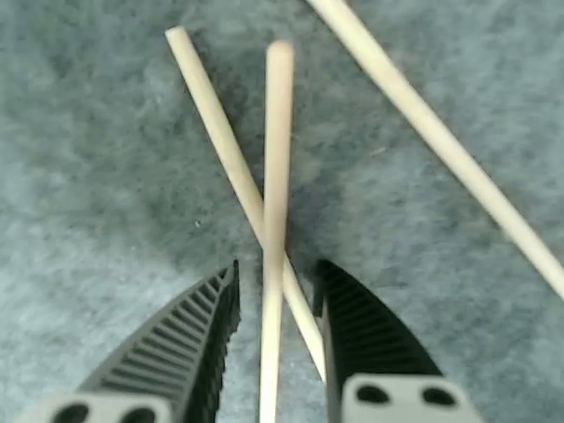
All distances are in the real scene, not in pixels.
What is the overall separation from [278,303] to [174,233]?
1.39 inches

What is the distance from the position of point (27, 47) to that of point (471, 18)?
9.3 cm

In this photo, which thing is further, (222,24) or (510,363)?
(510,363)

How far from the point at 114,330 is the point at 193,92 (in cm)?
7.9

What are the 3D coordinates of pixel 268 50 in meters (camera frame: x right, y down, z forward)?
(-0.001, -0.033, 0.085)

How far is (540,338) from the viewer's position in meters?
0.13

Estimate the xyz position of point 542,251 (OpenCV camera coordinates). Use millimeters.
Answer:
(75, 13, 112)

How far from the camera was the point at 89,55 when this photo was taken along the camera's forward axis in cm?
8.5

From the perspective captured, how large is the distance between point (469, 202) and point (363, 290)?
37 mm

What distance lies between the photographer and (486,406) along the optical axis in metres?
0.15

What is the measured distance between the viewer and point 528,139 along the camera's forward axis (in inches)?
3.88

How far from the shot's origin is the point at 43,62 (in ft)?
0.28

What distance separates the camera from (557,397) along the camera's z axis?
15.0cm

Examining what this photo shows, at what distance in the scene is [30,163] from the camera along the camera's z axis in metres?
0.10

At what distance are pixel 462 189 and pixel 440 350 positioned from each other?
61 mm

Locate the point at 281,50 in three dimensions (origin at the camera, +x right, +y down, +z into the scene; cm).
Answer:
(0.2, -3.2, 8.3)

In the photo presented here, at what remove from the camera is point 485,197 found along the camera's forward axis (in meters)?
0.10

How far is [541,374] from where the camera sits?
0.14 meters

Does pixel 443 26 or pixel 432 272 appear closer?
pixel 443 26

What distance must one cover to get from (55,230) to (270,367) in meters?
0.07

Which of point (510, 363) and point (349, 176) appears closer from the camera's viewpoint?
point (349, 176)
